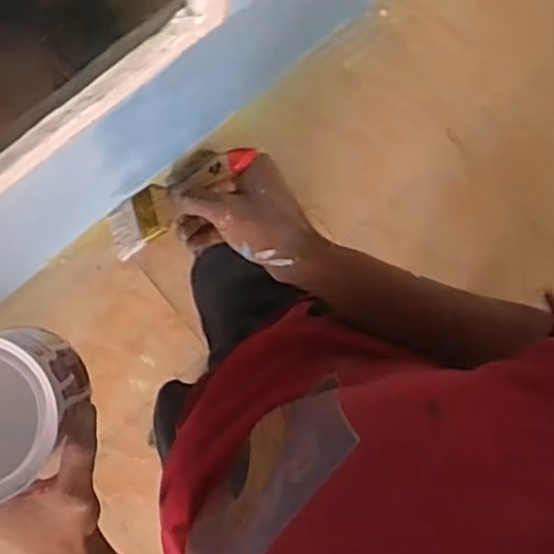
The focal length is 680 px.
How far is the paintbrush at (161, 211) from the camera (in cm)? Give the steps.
Opposite edges: (114, 245), (256, 150)
Actual span across the line of sight ≈ 15.1 cm
Span in the image = √((256 − 114)² + (245 − 150)²) = 171 px
Depth = focal length × actual span / span in the image = 680 × 15.1 / 171 = 60.0 cm
